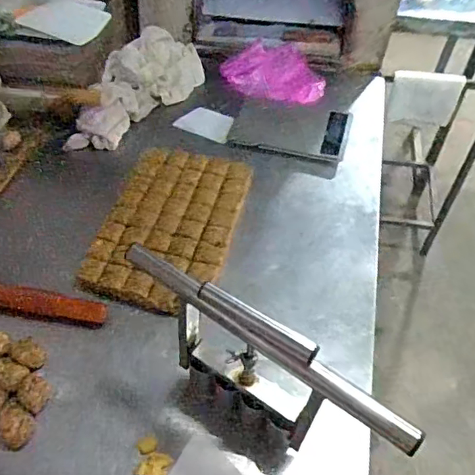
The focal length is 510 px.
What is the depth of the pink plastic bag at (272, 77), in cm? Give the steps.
Endpoints: (219, 67), (326, 83)
Actual size ~ 24.3 cm
Size in pixels = sqrt((326 - 219)**2 + (83 - 67)**2) = 108 px
Distance from the camera = focal length * actual size / size in pixels = 510 * 24.3 / 108 = 114.8 cm
